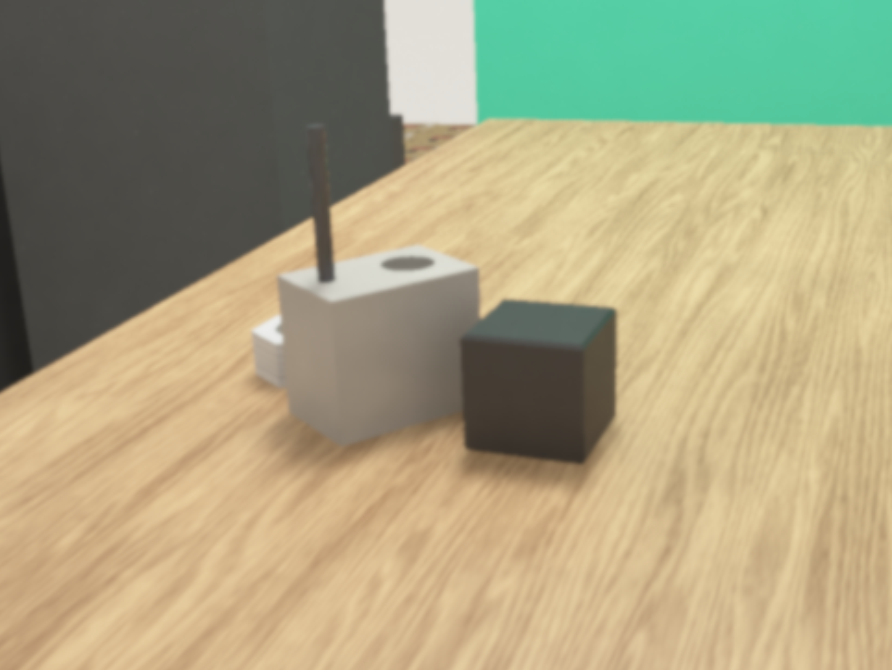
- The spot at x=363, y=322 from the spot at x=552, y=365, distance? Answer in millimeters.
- Approx. 74 mm
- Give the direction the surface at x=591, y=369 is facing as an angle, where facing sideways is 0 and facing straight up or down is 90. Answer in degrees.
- Approx. 0°
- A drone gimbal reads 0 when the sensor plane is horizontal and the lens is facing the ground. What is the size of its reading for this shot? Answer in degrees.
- Approx. 71°
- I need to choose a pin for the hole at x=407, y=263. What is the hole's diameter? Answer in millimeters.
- Approx. 22 mm
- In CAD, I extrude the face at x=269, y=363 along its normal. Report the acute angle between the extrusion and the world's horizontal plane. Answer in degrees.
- Approx. 0°
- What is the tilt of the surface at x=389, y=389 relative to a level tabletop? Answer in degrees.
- Approx. 90°
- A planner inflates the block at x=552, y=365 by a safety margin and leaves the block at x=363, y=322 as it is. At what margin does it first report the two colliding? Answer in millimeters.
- Approx. 9 mm
